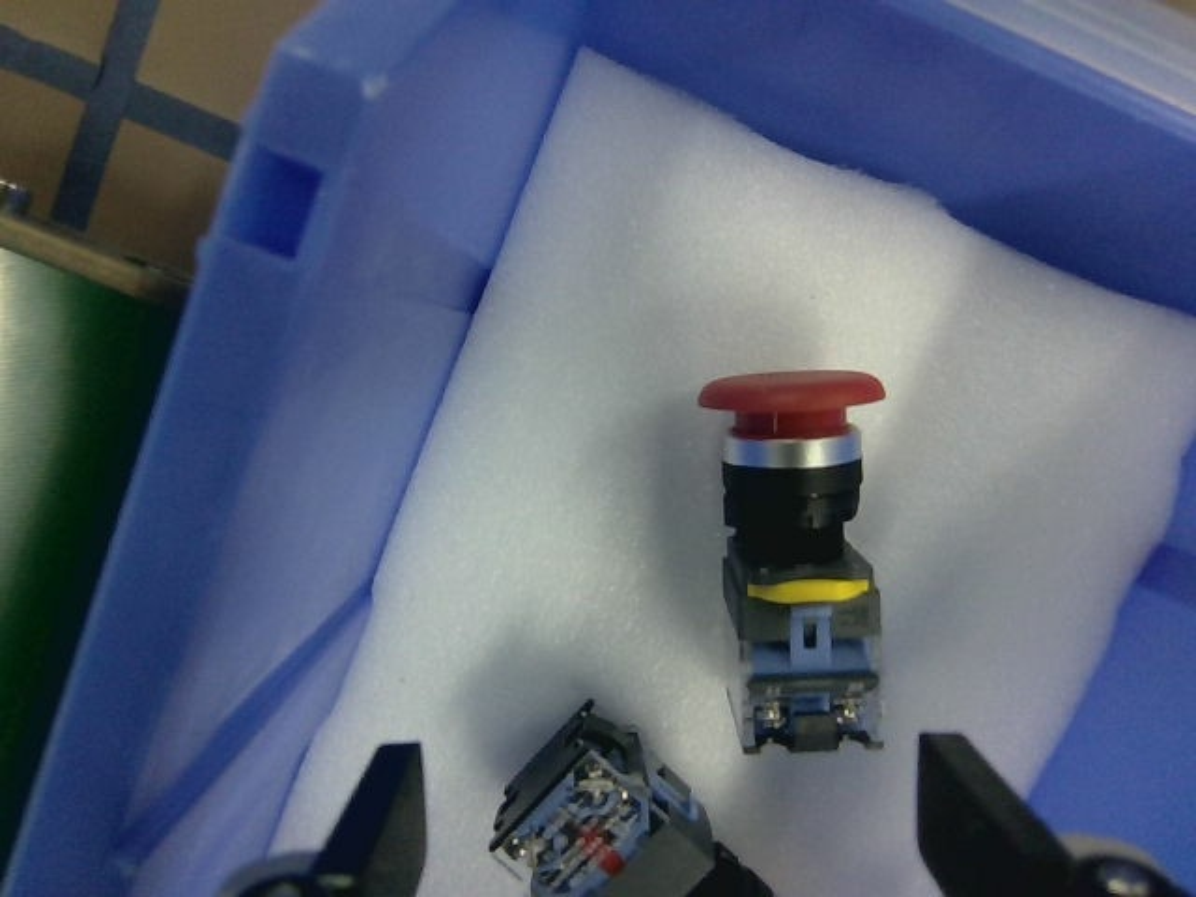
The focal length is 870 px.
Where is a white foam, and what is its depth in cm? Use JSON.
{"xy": [683, 253], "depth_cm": 20.6}
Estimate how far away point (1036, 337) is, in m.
0.208
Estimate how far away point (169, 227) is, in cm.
23.1
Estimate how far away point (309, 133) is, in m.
0.095
